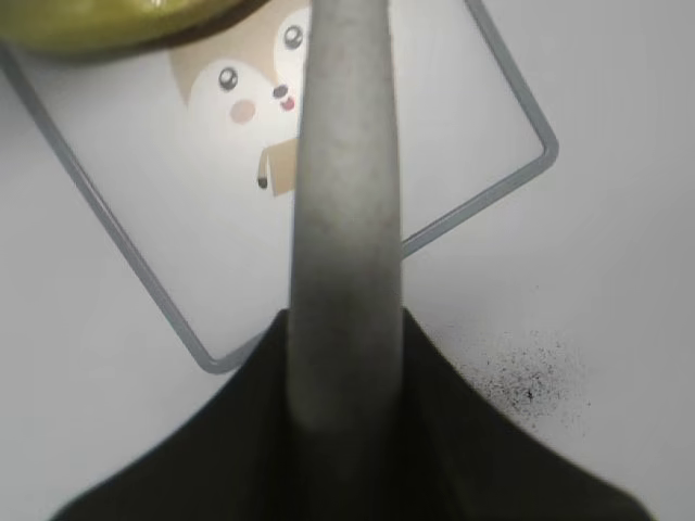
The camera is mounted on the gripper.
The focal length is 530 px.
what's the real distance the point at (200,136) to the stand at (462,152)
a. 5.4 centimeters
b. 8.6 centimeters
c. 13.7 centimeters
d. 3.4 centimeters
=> c. 13.7 centimeters
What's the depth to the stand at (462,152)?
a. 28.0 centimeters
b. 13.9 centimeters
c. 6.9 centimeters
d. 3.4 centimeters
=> a. 28.0 centimeters
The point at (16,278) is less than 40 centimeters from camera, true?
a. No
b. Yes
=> b. Yes
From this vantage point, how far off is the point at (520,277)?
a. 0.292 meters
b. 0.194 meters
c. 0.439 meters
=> a. 0.292 meters
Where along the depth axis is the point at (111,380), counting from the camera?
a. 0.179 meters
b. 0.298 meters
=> b. 0.298 meters
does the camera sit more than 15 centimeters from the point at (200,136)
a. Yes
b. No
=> a. Yes
